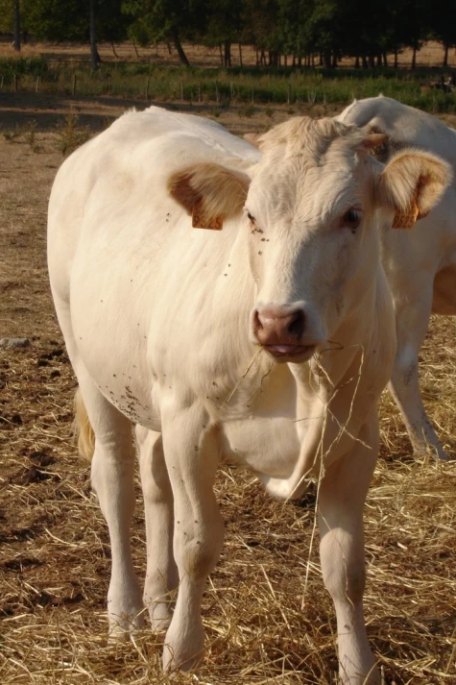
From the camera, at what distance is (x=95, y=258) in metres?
4.19

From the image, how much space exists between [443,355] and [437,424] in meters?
1.36

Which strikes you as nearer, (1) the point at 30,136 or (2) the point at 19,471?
(2) the point at 19,471

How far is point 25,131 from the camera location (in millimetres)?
23624

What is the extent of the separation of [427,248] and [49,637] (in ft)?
11.3

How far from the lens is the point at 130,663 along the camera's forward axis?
3626 millimetres

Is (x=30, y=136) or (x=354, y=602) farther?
(x=30, y=136)

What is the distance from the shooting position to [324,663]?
360cm

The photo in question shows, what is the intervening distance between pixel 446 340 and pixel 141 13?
63467mm

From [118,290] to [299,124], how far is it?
116 centimetres

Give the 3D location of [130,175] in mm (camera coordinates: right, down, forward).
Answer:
(-426, -726, 4349)

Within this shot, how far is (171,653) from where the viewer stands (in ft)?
11.9

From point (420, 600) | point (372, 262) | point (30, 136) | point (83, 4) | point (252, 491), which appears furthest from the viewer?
point (83, 4)

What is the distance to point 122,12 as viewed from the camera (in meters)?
67.6

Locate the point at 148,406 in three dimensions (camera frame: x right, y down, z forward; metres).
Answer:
(-0.31, 0.25, 3.87)

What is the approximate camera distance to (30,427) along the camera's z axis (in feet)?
20.0

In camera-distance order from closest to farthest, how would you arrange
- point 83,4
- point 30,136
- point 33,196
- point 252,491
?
1. point 252,491
2. point 33,196
3. point 30,136
4. point 83,4

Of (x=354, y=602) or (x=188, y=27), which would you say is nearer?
(x=354, y=602)

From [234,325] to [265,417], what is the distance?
326 millimetres

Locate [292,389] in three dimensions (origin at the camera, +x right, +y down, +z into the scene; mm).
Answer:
(212, 155, 3283)

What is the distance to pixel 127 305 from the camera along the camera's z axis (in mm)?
3901

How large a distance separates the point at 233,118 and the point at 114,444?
1051 inches

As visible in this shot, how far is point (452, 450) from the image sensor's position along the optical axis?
19.8 ft
